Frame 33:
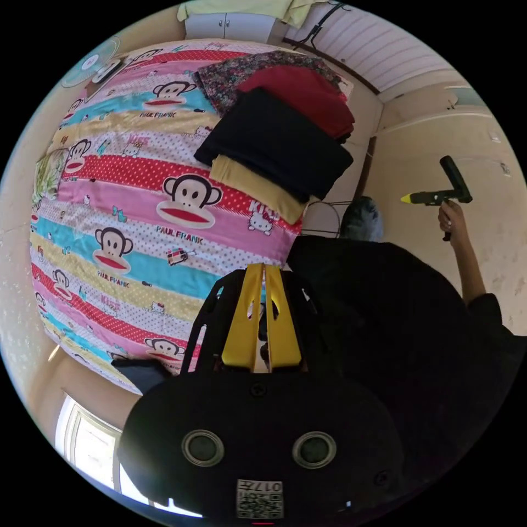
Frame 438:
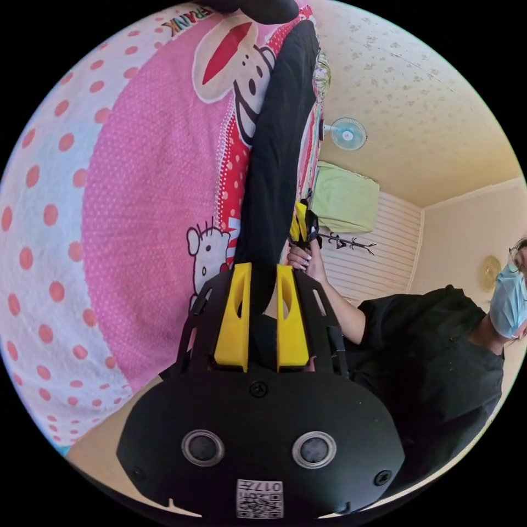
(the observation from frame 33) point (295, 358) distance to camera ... 6.1cm.
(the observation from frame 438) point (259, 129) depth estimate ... 17.9cm.
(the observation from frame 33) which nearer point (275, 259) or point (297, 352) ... Point (297, 352).
